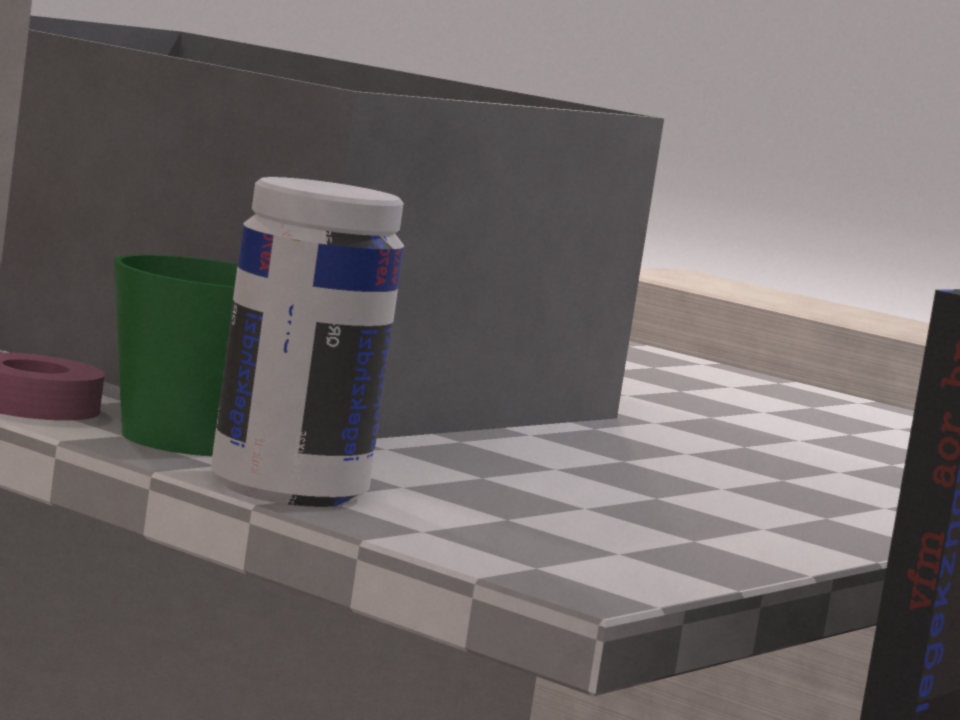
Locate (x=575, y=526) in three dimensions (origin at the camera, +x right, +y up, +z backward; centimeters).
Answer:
(4.2, -7.3, -108.6)

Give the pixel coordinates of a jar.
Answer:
[308, 342]

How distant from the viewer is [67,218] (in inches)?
50.33

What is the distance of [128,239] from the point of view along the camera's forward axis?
4.105 ft

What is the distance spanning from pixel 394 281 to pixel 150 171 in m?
0.239

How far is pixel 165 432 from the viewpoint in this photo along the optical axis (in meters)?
1.115

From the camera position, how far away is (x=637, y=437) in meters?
1.333

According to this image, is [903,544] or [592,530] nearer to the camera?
[903,544]

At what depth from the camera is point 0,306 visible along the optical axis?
4.306ft

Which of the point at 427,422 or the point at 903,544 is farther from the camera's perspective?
the point at 427,422

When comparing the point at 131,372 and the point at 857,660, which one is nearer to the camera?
the point at 131,372

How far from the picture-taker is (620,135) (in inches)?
52.36

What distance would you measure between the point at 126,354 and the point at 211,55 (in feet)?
1.589

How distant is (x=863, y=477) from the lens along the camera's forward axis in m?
1.314

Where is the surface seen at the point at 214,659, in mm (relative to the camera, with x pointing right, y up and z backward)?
(-383, -432, -3553)

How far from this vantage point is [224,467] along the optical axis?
1.051 m

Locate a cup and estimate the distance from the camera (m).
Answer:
[172,348], 1.102 m

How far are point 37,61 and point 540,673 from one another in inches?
20.04

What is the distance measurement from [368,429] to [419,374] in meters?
0.185
